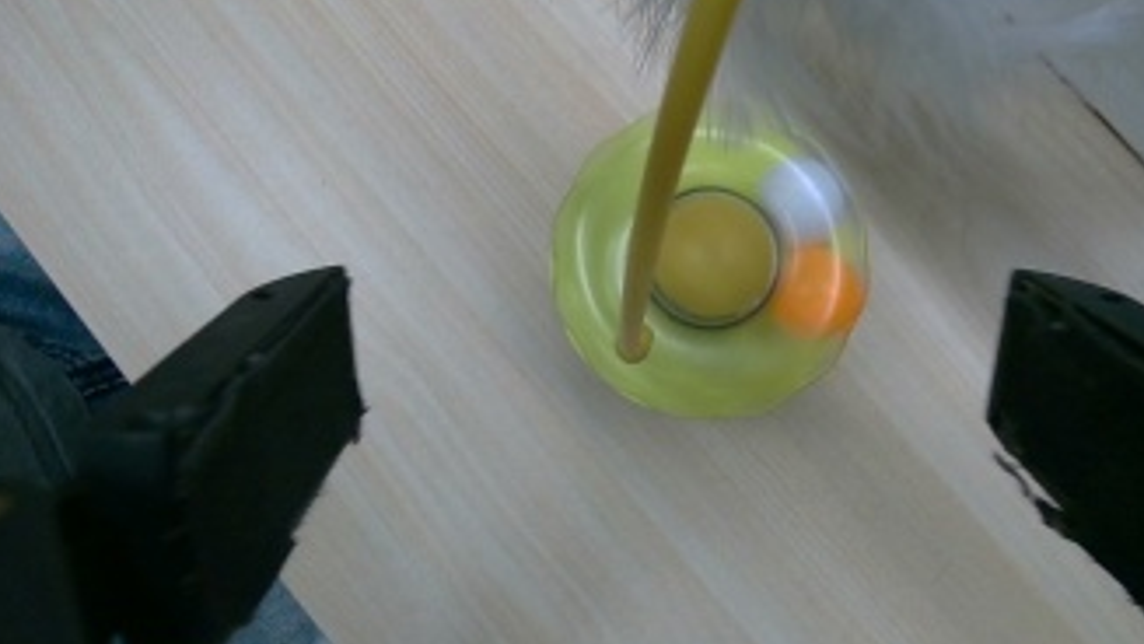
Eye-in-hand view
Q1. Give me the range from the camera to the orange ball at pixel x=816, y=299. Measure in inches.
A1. Its depth is about 7.8 in.

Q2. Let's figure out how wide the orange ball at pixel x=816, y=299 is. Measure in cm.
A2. That'd be about 2.5 cm.

